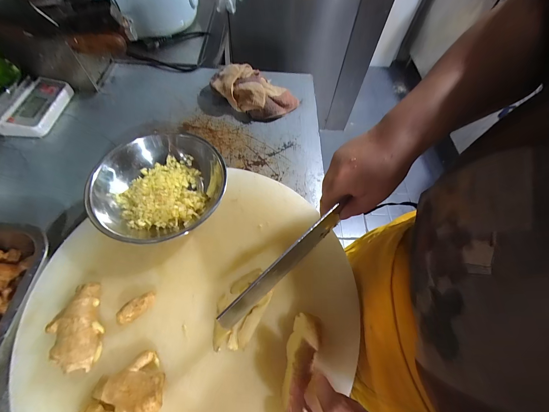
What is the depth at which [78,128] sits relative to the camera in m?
0.510

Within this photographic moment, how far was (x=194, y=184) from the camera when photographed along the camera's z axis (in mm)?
398

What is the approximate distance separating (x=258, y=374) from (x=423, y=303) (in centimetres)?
20.2

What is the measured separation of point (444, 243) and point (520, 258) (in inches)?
1.93

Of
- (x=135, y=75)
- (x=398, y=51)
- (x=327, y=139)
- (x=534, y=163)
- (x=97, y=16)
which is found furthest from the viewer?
(x=398, y=51)

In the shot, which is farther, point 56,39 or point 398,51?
point 398,51

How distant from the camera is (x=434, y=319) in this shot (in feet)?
0.573

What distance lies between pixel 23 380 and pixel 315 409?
0.321 meters

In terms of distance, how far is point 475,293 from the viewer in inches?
5.99

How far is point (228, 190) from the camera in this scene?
0.394 m

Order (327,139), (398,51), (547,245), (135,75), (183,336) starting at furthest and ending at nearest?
1. (398,51)
2. (327,139)
3. (135,75)
4. (183,336)
5. (547,245)

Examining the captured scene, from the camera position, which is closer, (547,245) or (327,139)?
(547,245)

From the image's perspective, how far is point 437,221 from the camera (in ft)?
0.665

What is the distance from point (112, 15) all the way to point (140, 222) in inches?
17.14

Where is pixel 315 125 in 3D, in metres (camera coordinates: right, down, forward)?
(0.096, -0.190, 0.557)

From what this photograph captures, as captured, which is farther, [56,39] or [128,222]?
[56,39]

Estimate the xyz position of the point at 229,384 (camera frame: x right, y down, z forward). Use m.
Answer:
(-0.052, 0.206, 0.273)

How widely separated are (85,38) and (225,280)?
1.818 feet

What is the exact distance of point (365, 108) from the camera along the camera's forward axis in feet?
5.391

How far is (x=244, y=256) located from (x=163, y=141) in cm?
22.9

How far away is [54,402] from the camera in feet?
0.838

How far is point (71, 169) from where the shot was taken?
0.462m

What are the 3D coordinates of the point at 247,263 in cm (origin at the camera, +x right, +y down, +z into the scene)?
(-3.9, 8.3, 34.1)
